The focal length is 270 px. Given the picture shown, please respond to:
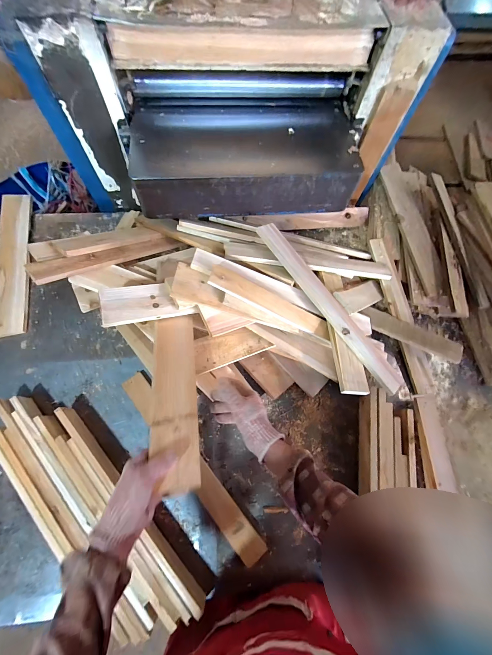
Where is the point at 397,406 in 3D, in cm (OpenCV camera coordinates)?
(40.3, 21.1, 71.2)

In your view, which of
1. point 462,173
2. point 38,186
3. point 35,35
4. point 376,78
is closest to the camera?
point 35,35

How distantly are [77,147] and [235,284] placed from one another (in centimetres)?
54.3

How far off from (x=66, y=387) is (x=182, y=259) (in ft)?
1.433

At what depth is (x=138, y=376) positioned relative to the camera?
678 millimetres

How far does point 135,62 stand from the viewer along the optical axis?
0.535 m

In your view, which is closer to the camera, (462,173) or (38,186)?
(38,186)

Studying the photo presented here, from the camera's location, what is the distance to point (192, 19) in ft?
1.591

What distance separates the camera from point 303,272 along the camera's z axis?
2.119ft

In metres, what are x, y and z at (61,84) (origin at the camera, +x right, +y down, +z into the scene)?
(-0.372, -0.492, 0.541)

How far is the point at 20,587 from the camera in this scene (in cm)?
53.4

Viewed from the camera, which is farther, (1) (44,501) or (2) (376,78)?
(2) (376,78)

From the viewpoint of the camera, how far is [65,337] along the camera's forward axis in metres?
0.707

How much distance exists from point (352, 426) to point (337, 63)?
2.685ft

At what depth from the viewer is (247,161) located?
24.16 inches

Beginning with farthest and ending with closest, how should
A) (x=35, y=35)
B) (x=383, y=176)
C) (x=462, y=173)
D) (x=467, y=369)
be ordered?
(x=462, y=173)
(x=383, y=176)
(x=467, y=369)
(x=35, y=35)

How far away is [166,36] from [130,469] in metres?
0.761

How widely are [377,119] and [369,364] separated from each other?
1.935ft

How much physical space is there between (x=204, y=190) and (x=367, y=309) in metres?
0.515

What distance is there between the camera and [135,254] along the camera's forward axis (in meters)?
0.658

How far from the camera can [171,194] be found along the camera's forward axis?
612mm

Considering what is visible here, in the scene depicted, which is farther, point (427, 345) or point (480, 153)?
point (480, 153)

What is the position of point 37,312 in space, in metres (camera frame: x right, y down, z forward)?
(-0.564, -0.040, 0.724)
